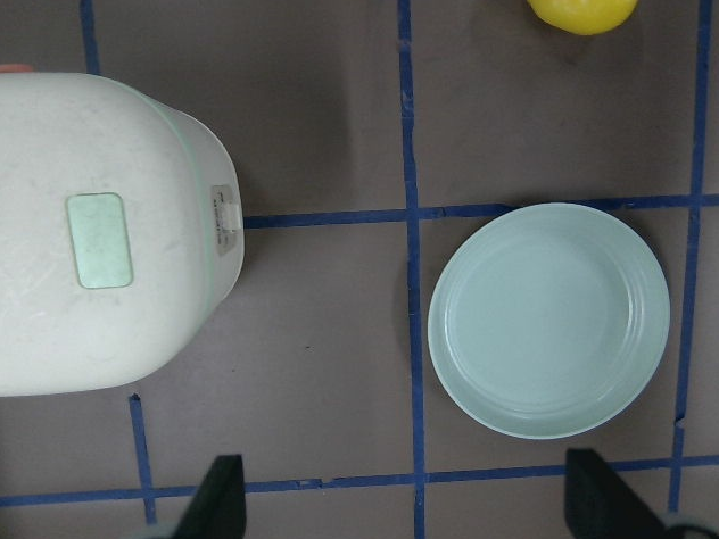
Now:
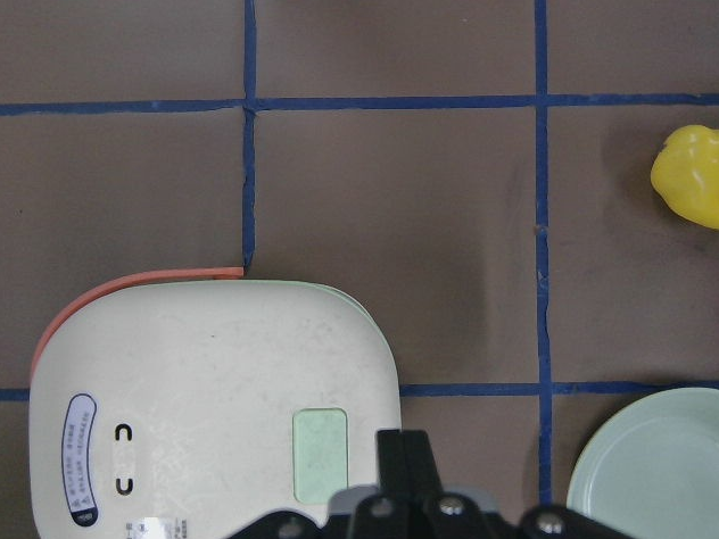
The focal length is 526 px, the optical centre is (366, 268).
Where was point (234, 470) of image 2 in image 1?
[12, 258]
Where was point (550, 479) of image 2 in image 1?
[418, 301]
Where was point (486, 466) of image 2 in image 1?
[356, 292]
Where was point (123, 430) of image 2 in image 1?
out of view
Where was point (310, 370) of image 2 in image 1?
[77, 153]
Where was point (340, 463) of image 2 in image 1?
[120, 247]
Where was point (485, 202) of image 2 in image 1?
[343, 17]
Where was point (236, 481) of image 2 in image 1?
[15, 269]
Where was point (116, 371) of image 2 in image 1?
out of view
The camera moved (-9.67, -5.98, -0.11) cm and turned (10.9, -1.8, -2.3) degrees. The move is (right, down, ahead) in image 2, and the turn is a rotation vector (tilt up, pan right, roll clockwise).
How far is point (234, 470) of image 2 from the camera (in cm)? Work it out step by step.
Match in image 1: (12, 258)
Lens distortion: small
Without the rotation = (12, 258) rotated by (-10.9, 1.8, 2.3) degrees = (30, 344)
Parallax in x = 30 - 234 = -204 px
Pixels from centre = 30 - 366 = -336 px
Depth = (focal length * move right - pixels from centre * move ahead) / parallax = (526 * (-9.67) - (-336) * (-0.11)) / (-204) = (-5086.42 - 36.96) / (-204) = -5123.38 / (-204) = 25.1 cm
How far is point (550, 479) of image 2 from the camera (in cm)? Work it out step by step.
Match in image 1: (418, 301)
Lens distortion: small
Without the rotation = (418, 301) rotated by (-10.9, 1.8, 2.3) degrees = (433, 407)
Parallax in x = 433 - 550 = -117 px
Pixels from centre = 433 - 366 = 67 px
Depth = (focal length * move right - pixels from centre * move ahead) / parallax = (526 * (-9.67) - 67 * (-0.11)) / (-117) = (-5086.42 - (-7.37)) / (-117) = -5079.05 / (-117) = 43.4 cm
